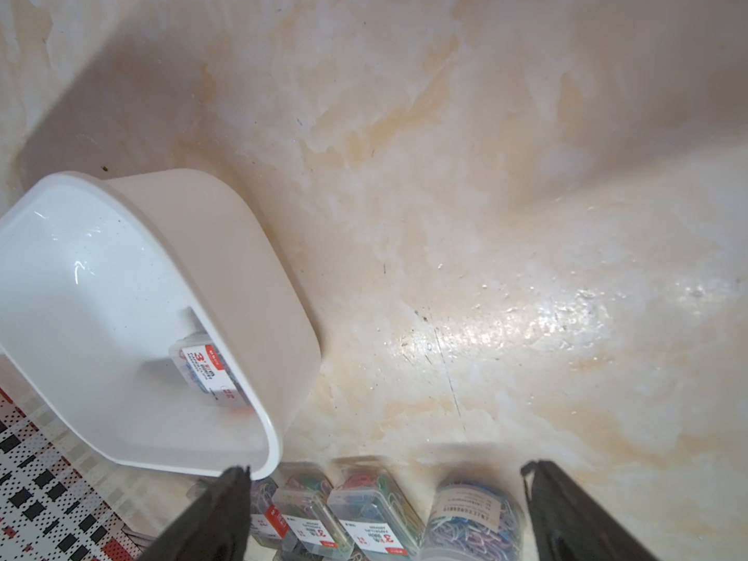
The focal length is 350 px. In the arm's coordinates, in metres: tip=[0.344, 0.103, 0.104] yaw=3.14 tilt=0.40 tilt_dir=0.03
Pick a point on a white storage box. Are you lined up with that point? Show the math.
White storage box: pixel (99, 289)
Spot straight below the gripper: (463, 316)
Gap right in the image ≈ -0.296 m
Gap up in the image ≈ -0.040 m (as if seen from straight overhead; perspective puts the point's pixel above the landing spot)
Image right, in the arm's axes = (cos(yaw), sin(yaw)) = (cos(3.14), sin(3.14)) = (-1.000, 0.002)
Image up, in the arm's axes = (-sin(yaw), cos(yaw)) = (-0.002, -1.000)
Move = gap right × image right + gap up × image up = -0.296 × (-1.000, 0.002) + (-0.040) × (-0.002, -1.000) = (0.296, 0.039) m
Goal = tip + move = (0.344, 0.103) + (0.296, 0.039) = (0.640, 0.142) m
Length of the move = √(0.296² + 0.039²) = 0.299 m
Lined up (within 0.02 m)? 0.299 ≥ 0.02, so no
